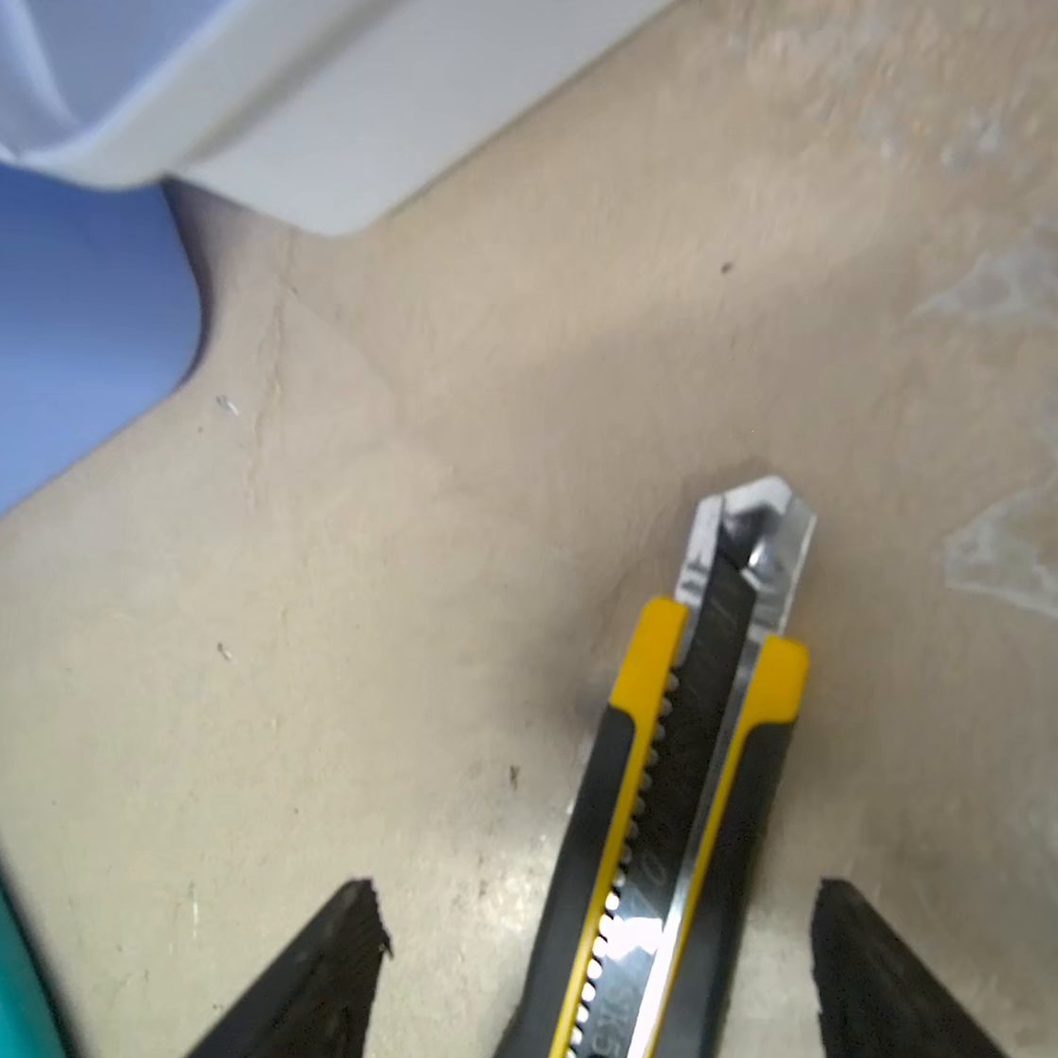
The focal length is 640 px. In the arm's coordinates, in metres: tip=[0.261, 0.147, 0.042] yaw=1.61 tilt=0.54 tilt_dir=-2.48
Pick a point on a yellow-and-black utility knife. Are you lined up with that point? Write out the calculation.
Yellow-and-black utility knife: pixel (681, 788)
Spot straight below the gripper: (619, 875)
Offset right in the picture ≈ 0.011 m
Offset up in the picture ≈ 0.015 m
Picture right, in the arm's axes = (cos(yaw), sin(yaw)) = (cos(1.61), sin(1.61)) = (-0.039, 0.999)
Picture up, in the arm's axes = (-sin(yaw), cos(yaw)) = (-0.999, -0.039)
Move = offset right × picture right + offset up × picture up = 0.011 × (-0.039, 0.999) + 0.015 × (-0.999, -0.039) = (-0.015, 0.010) m
New position = tip + move = (0.261, 0.147) + (-0.015, 0.010) = (0.246, 0.157) m
Distance to move = √((-0.015)² + 0.010²) = 0.018 m
Lined up (within 0.02 m)? 0.018 < 0.02, so yes
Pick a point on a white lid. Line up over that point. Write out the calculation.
White lid: pixel (287, 117)
Spot straight below the gripper: (619, 875)
Offset right in the picture ≈ -0.039 m
Offset up in the picture ≈ 0.109 m
Picture right, in the arm's axes = (cos(yaw), sin(yaw)) = (cos(1.61), sin(1.61)) = (-0.039, 0.999)
Picture up, in the arm's axes = (-sin(yaw), cos(yaw)) = (-0.999, -0.039)
Move = offset right × picture right + offset up × picture up = -0.039 × (-0.039, 0.999) + 0.109 × (-0.999, -0.039) = (-0.107, -0.043) m
New position = tip + move = (0.261, 0.147) + (-0.107, -0.043) = (0.154, 0.104) m
Distance to move = √((-0.107)² + (-0.043)²) = 0.115 m
Lined up to begin with (within 0.02 m)? 0.115 ≥ 0.02, so no
